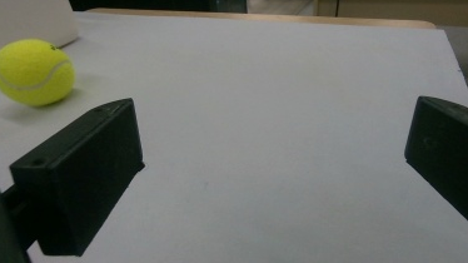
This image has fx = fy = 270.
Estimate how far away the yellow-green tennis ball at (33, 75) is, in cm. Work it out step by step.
Actual span ≈ 6.5 cm
Endpoints: (33, 39), (33, 105)
Span in the image = 105 - 39 = 66 px
Depth = focal length · actual span / span in the image = 270 · 6.5 / 66 = 26.6 cm
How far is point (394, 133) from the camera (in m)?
0.20
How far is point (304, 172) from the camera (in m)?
0.18
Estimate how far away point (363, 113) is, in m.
0.23
